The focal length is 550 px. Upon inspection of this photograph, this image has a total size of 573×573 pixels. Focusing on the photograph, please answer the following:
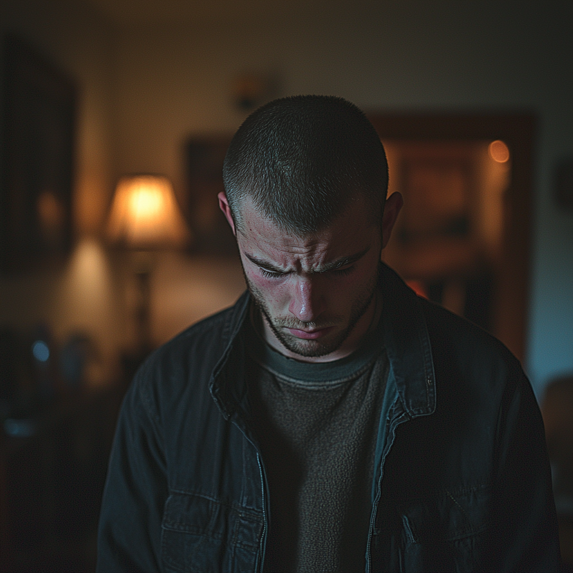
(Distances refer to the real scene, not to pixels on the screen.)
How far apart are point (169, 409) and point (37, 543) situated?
52.7 inches

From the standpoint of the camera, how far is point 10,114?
6.89 feet

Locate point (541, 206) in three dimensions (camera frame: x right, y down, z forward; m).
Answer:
(1.48, -0.47, 3.19)

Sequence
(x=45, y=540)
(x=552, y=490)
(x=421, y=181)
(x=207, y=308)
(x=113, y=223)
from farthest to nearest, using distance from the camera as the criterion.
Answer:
(x=421, y=181)
(x=207, y=308)
(x=113, y=223)
(x=45, y=540)
(x=552, y=490)

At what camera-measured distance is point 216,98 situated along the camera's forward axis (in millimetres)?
3305

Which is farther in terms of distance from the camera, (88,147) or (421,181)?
(421,181)

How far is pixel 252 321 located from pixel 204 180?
2.40m

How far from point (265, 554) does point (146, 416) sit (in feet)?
1.05

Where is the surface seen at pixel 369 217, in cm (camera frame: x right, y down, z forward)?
(13, -11, 89)

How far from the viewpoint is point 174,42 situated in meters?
3.29

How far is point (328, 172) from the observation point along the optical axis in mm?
830

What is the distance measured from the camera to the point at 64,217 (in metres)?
2.64

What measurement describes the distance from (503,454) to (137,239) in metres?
2.30

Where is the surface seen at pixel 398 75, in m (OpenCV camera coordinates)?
(0.65, -1.23, 3.21)

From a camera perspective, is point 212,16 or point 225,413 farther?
point 212,16

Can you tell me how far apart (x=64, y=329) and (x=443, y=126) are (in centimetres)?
238

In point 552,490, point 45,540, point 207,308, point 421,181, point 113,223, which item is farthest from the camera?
point 421,181

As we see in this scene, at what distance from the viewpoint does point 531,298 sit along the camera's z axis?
3225 mm

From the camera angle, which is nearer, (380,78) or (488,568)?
(488,568)

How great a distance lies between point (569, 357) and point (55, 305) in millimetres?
2830

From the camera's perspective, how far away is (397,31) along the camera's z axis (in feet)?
10.4

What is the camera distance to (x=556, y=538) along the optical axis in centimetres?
91

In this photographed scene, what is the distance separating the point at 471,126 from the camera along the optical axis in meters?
3.19
